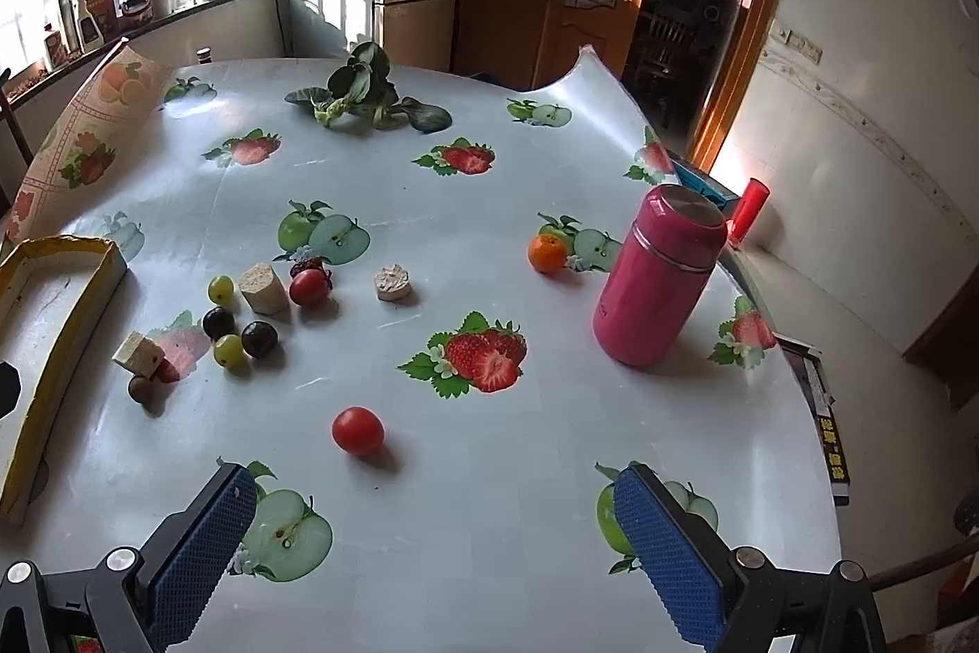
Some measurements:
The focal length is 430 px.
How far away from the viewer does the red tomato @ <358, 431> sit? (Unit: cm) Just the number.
25.8
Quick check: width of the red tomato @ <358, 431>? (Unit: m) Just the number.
0.033
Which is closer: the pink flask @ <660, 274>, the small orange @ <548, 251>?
pink flask
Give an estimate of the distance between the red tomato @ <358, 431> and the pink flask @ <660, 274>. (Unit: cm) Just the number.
21.8
